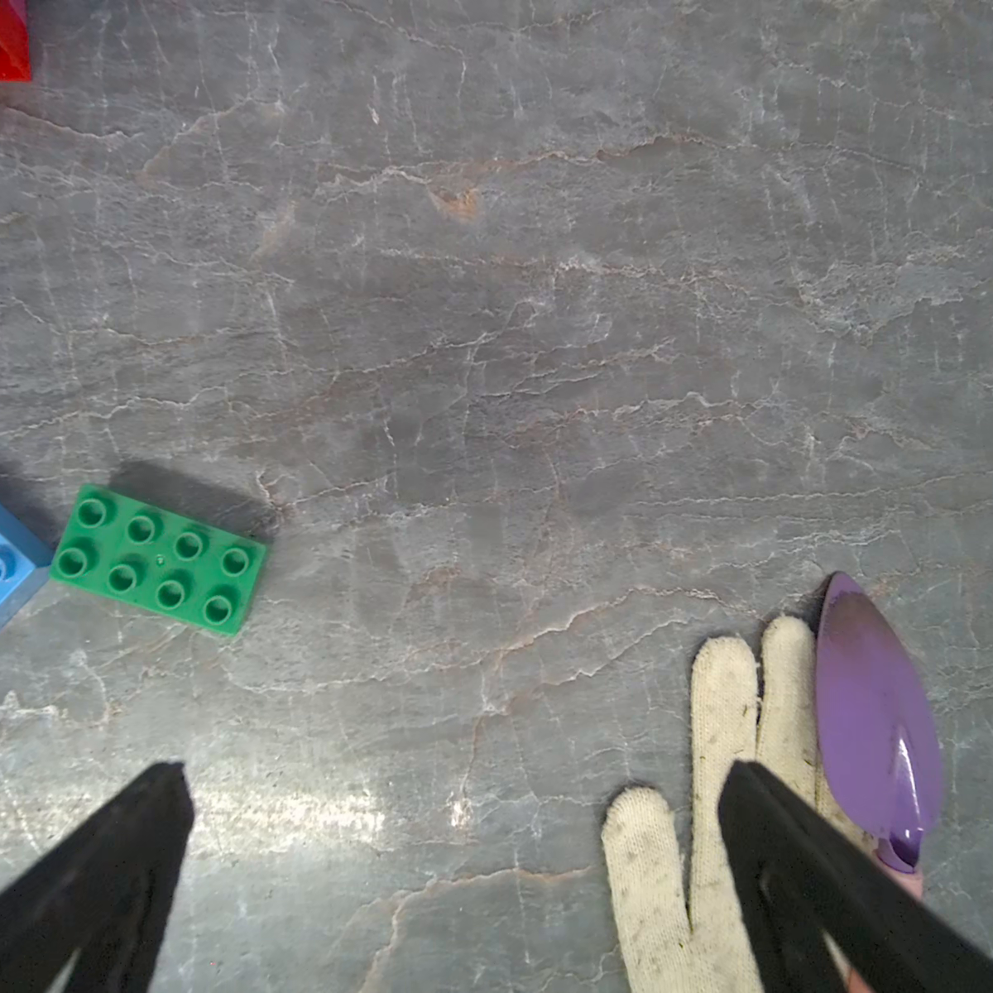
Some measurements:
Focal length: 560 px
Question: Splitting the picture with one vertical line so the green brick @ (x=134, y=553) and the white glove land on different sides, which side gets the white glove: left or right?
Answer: right

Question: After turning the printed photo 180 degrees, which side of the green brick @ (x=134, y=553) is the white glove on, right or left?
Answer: left

